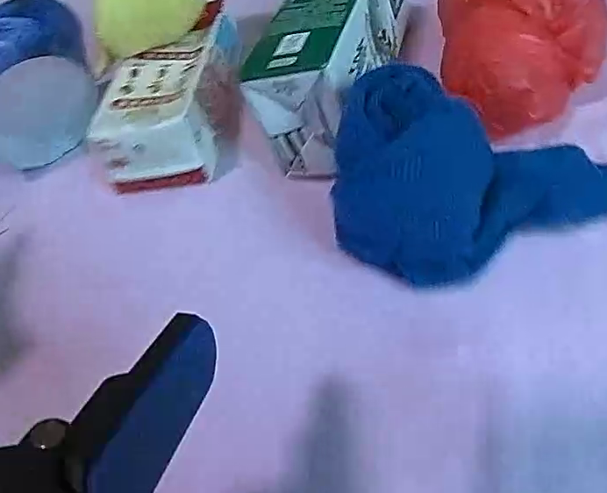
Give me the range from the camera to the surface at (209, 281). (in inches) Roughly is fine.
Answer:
About 8 inches from the camera.
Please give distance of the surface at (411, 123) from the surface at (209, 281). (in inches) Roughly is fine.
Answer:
About 4 inches, straight-line.
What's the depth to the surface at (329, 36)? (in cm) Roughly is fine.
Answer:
Maybe 19 centimeters.
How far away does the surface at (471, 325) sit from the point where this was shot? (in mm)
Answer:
Approximately 170 millimeters.
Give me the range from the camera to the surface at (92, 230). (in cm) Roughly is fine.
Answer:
Approximately 23 centimeters.
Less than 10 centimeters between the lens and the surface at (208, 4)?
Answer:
No.
